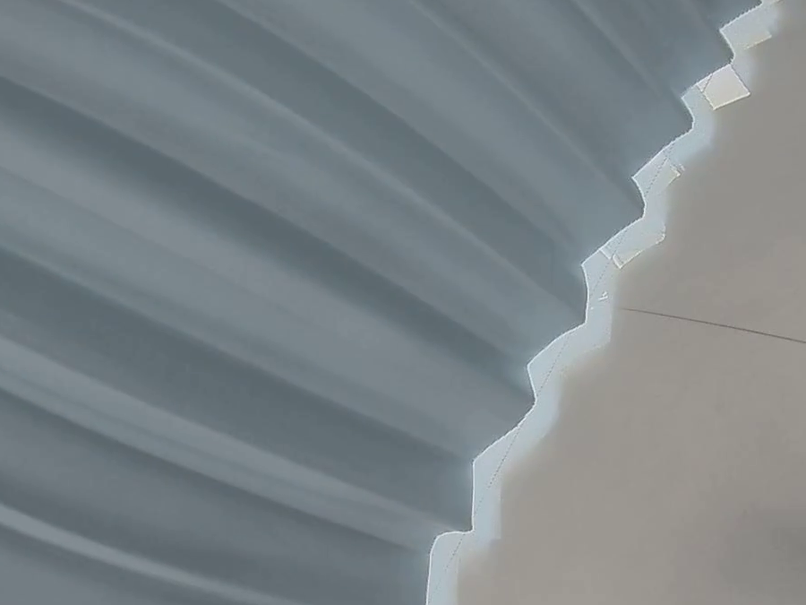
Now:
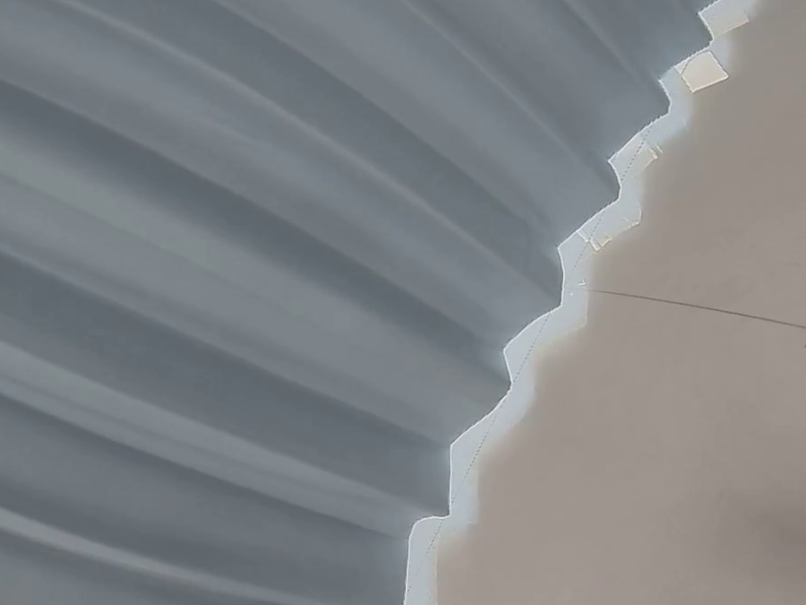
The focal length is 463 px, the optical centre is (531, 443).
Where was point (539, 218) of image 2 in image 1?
[564, 234]
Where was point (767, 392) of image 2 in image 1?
[791, 412]
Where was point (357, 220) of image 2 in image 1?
[385, 236]
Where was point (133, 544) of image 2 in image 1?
[158, 552]
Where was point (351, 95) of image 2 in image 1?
[379, 113]
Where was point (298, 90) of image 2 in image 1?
[328, 108]
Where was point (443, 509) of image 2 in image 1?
[465, 524]
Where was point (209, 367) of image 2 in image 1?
[236, 379]
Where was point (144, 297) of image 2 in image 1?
[173, 309]
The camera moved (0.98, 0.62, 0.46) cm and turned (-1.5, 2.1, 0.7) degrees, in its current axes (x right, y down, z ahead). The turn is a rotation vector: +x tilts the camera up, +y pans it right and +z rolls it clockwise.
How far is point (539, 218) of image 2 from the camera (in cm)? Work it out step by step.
Match in image 1: (564, 234)
Lens distortion: too large to triangulate
Depth ≈ 73.4 cm
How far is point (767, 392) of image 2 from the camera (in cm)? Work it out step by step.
Match in image 1: (791, 412)
Lens distortion: too large to triangulate
Depth ≈ 47.2 cm
